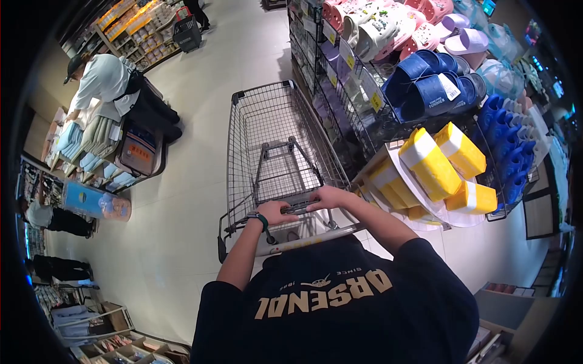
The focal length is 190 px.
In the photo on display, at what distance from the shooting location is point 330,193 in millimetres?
557

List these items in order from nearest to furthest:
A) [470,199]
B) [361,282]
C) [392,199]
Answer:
[361,282] < [470,199] < [392,199]

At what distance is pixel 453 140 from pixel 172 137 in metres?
2.200

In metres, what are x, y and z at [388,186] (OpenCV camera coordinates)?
(0.359, 0.013, 0.685)

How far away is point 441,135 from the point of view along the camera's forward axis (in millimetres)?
483

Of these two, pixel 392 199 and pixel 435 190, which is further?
pixel 392 199

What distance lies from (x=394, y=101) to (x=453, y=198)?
1.214 ft

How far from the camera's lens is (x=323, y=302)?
227mm

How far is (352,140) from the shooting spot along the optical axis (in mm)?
1102

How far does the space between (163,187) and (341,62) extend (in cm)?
185.8

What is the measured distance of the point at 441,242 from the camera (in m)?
1.313

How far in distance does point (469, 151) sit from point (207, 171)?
1.911 m

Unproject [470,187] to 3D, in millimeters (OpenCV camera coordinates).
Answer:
(519, 14, 386)

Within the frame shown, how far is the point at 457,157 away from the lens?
45.4 cm

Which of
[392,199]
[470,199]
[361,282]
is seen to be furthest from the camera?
[392,199]

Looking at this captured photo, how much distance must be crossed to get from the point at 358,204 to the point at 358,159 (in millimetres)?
682

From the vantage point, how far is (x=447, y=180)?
1.343 ft

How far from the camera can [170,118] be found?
5.296 ft

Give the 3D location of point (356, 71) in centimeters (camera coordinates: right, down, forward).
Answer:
(22.0, -42.3, 59.3)

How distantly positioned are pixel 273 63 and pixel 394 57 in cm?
161.2

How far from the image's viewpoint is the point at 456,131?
433 millimetres

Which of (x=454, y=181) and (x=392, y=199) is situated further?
(x=392, y=199)

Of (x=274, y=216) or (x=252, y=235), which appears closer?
(x=252, y=235)
